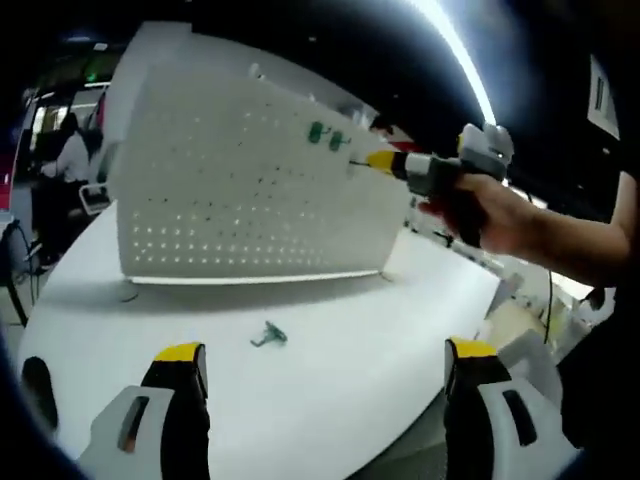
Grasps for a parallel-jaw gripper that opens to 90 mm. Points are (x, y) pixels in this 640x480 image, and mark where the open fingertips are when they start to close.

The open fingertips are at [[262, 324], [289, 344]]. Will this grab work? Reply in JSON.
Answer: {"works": true}

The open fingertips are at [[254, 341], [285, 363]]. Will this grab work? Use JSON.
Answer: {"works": false, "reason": "misses"}

